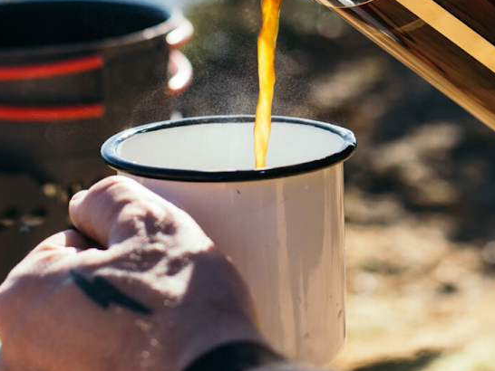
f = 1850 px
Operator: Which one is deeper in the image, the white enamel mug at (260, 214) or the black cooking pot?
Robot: the black cooking pot
